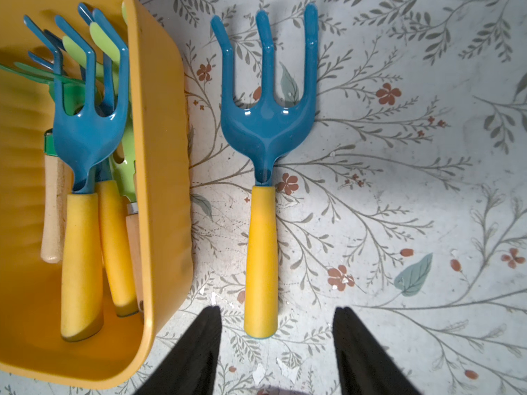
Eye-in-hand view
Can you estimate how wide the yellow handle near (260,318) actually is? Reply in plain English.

roughly 0.9 inches

